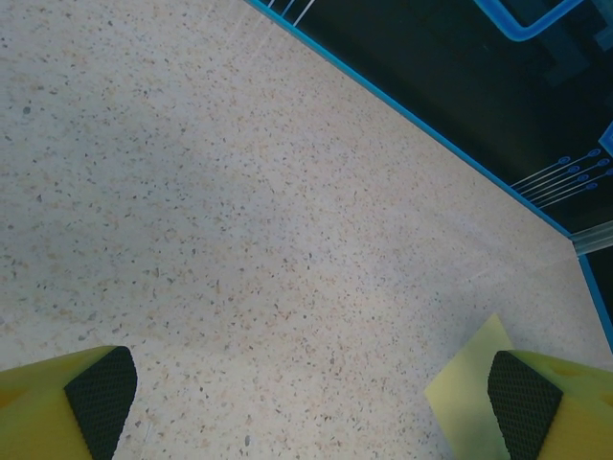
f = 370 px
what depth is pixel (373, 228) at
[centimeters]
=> Approximately 37.6 centimeters.
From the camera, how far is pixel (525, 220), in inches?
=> It's 25.7 inches away.
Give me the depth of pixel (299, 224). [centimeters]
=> Around 31.6 centimeters.
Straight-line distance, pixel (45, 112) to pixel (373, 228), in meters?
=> Estimated: 0.281 meters.
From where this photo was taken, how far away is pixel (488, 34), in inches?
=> Estimated at 18.1 inches.
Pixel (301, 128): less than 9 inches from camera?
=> No.
